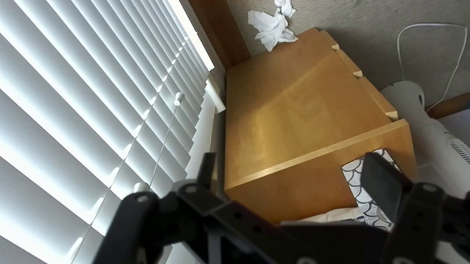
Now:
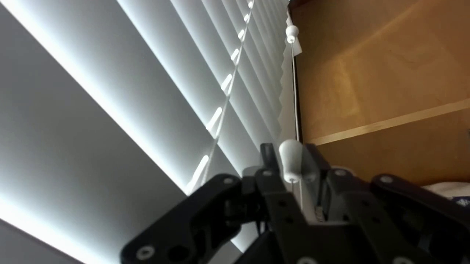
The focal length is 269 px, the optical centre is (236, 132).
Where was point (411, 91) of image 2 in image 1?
[301, 139]
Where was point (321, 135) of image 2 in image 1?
[237, 177]
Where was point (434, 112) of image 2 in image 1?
[314, 155]
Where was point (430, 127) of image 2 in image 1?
[314, 167]
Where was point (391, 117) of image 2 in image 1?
[287, 160]
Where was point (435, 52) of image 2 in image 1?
[319, 108]
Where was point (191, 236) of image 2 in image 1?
on the gripper
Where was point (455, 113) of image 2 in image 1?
[327, 155]
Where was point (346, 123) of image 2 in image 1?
[256, 166]
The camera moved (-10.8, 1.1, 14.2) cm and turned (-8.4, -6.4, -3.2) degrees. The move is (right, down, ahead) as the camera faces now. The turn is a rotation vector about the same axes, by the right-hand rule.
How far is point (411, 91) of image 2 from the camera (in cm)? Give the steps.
Match in image 1: (301, 139)
Lens distortion: small
Without the rotation = (301, 139) rotated by (8.4, 6.4, 3.2) degrees = (335, 104)
Shift in x = 335 - 411 = -76 px
Pixels from centre = 335 - 236 = 99 px
Depth = (focal length · move right - pixels from centre · move ahead) / shift = (269 · (-10.8) - 99 · 14.2) / (-76) = (-2905.2 - 1405.8) / (-76) = -4311 / (-76) = 56.7 cm
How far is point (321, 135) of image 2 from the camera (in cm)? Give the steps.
Match in image 1: (237, 177)
Lens distortion: small
Without the rotation = (237, 177) rotated by (8.4, 6.4, 3.2) degrees = (266, 138)
Shift in x = 266 - 321 = -55 px
Pixels from centre = 266 - 236 = 30 px
Depth = (focal length · move right - pixels from centre · move ahead) / shift = (269 · (-10.8) - 30 · 14.2) / (-55) = (-2905.2 - 426) / (-55) = -3331.2 / (-55) = 60.6 cm
